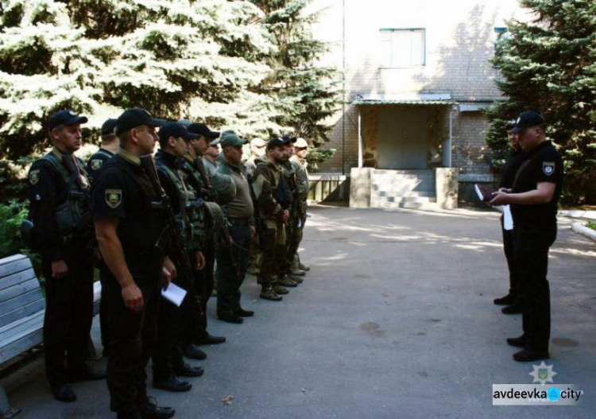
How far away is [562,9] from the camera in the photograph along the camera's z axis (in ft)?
50.7

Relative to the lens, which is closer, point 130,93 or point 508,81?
point 130,93

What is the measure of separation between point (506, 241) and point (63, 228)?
4.62m

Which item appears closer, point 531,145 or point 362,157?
point 531,145

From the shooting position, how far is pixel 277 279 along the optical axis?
6.75 metres

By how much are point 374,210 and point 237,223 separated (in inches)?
468

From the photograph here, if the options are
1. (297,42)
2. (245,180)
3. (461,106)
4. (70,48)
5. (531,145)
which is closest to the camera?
(531,145)

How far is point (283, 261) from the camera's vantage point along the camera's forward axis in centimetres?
674

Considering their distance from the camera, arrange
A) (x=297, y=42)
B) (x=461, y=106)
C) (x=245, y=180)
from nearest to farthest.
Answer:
(x=245, y=180)
(x=297, y=42)
(x=461, y=106)

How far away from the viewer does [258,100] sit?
43.7ft

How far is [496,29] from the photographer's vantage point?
2027 centimetres

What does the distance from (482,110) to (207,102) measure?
9.93m

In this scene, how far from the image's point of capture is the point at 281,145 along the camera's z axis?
6.29 m

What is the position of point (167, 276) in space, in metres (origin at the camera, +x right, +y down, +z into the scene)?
(-0.85, 0.44, 3.37)

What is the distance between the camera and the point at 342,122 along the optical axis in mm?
21344

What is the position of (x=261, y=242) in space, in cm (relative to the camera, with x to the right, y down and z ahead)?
(-45, 41, 627)

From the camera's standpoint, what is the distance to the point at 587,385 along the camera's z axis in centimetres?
374

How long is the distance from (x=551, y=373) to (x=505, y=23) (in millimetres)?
15408

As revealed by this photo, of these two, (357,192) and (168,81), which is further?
(357,192)

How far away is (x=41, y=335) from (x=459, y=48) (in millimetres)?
20049

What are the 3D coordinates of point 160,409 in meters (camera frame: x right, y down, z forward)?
(-0.89, 1.29, 3.34)

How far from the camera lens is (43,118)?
34.2 feet

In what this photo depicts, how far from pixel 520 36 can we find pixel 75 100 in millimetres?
13295
